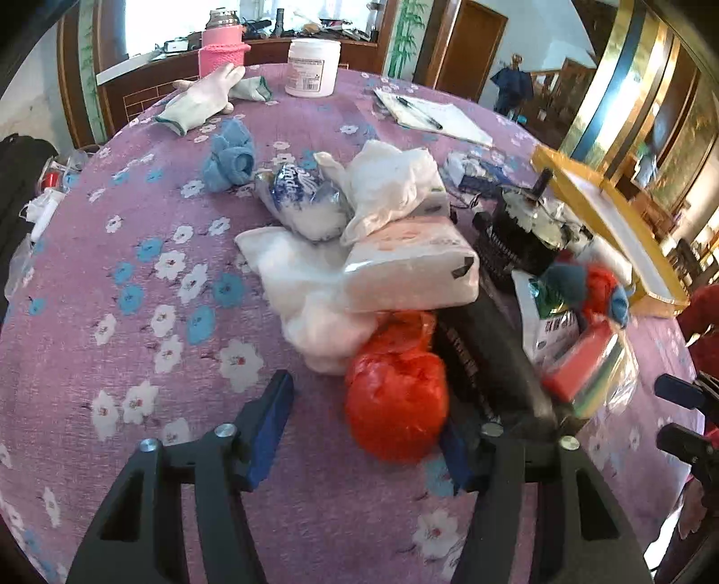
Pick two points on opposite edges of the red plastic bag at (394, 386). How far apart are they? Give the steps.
Actual size ≈ 3.4 cm
Edges: (347, 386), (446, 386)
Size in the image = 446 − 347 = 99 px
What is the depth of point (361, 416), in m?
0.087
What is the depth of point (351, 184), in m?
0.162
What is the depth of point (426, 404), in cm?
8.3
